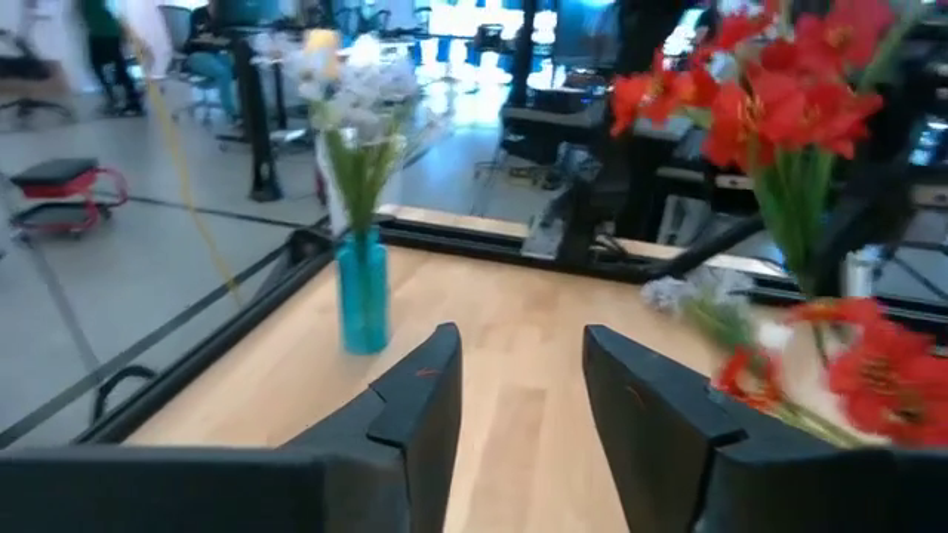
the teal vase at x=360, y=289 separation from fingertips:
43.0 cm.
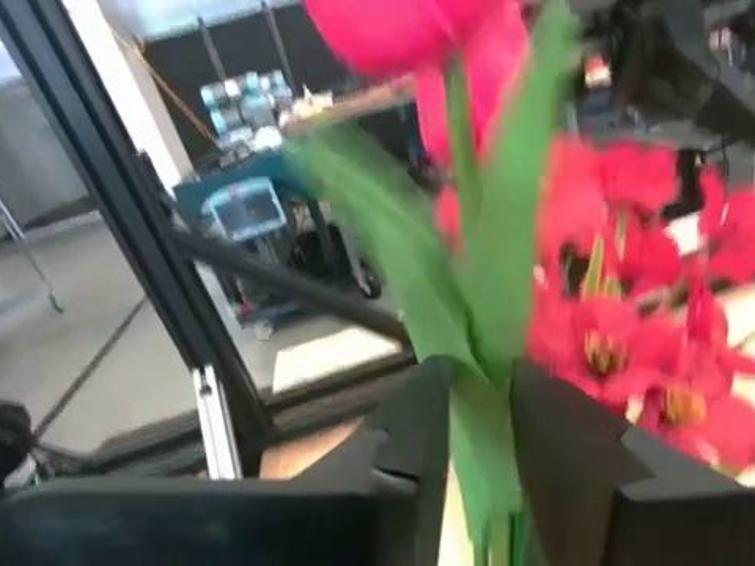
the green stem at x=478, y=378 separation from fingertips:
0.2 cm.
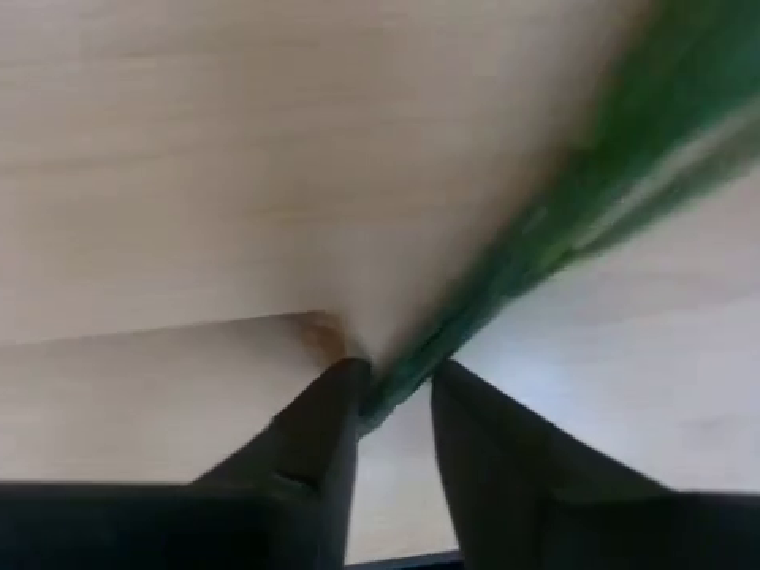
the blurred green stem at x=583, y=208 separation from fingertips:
5.0 cm.
